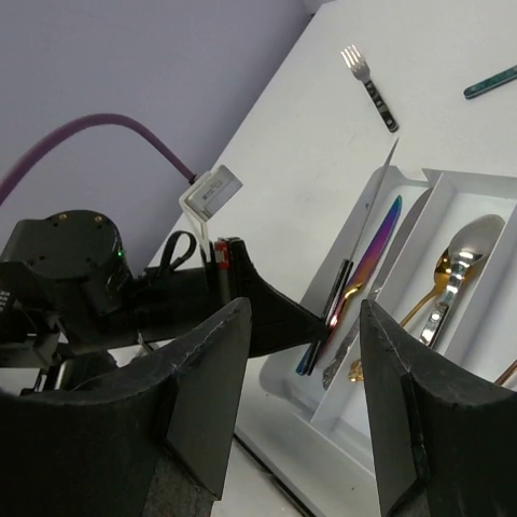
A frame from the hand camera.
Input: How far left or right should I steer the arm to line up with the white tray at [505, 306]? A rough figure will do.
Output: Right 6 inches
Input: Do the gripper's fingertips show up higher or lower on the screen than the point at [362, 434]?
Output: Higher
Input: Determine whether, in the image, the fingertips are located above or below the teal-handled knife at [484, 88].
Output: Below
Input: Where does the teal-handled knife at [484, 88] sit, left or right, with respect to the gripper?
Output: Right
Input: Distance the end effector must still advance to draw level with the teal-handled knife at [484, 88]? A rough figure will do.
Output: 14 inches
